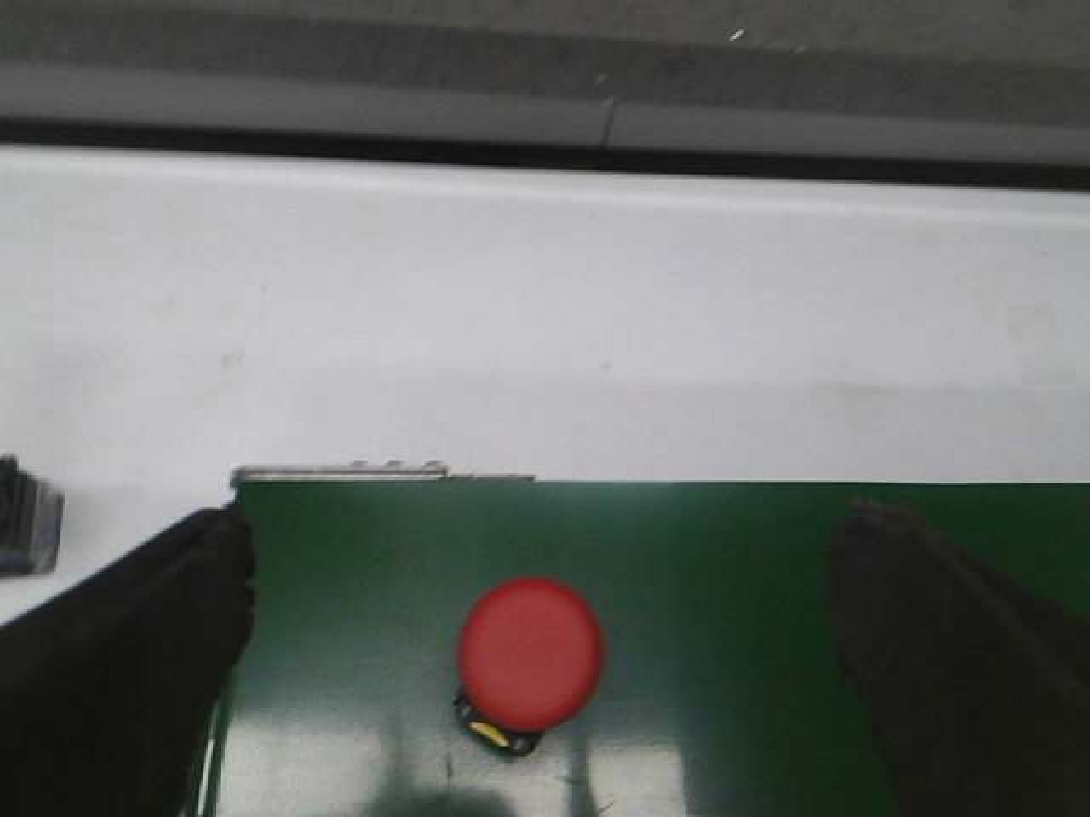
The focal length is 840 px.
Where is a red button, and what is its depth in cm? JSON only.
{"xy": [532, 654], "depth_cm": 23.6}
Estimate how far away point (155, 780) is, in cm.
8.6
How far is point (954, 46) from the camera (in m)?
0.40
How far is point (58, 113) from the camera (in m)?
0.43
